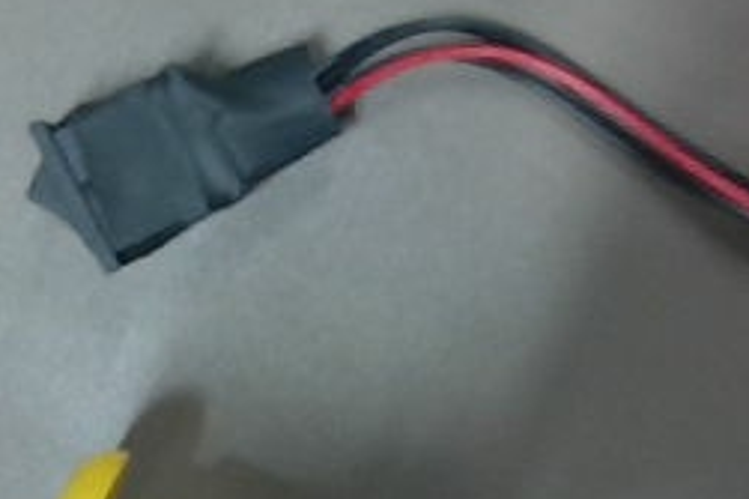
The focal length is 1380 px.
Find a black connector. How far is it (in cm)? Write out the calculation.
Location: (150, 156)
Edge pixels: (48, 208), (319, 91)
Span in the image = √((319 - 48)² + (208 - 91)²) = 295 px
True span ≈ 3.7 cm
Distance = focal length × true span / span in the image = 1380 × 3.7 / 295 = 17.3 cm
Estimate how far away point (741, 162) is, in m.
0.19
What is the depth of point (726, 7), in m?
0.18
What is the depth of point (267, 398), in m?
0.19
